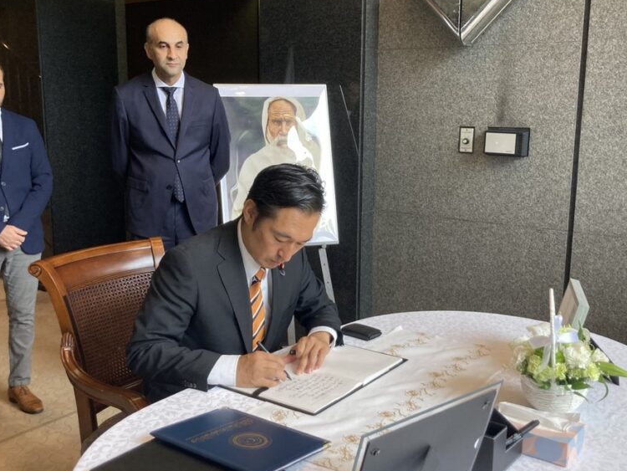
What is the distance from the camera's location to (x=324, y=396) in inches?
59.2

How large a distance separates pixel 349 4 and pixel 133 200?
1.47m

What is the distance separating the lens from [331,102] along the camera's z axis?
3.59 metres

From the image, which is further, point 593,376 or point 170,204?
point 170,204

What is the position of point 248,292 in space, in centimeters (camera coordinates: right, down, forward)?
(-17, 15, 177)

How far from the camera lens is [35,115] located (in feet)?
15.6

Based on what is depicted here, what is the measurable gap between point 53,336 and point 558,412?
3478 millimetres

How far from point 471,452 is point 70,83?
174 inches

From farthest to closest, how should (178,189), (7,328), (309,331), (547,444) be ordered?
1. (7,328)
2. (178,189)
3. (309,331)
4. (547,444)

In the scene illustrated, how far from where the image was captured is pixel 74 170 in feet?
16.0

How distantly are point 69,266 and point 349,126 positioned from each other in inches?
76.7

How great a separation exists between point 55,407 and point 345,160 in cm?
186

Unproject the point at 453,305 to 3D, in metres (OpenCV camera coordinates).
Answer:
(0.70, 0.35, 3.38)

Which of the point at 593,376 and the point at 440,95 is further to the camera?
the point at 440,95

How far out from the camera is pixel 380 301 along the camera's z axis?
3655 mm

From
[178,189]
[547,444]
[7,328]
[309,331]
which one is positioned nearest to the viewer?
[547,444]

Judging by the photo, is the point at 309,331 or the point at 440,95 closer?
the point at 309,331

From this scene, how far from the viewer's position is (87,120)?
4.93m

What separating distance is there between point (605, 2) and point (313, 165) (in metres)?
1.42

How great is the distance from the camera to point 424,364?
1.73 metres

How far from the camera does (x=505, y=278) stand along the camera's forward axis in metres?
3.19

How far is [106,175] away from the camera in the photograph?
5085 millimetres

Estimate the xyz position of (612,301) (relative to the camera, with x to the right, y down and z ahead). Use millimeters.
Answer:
(1280, 283, 2906)
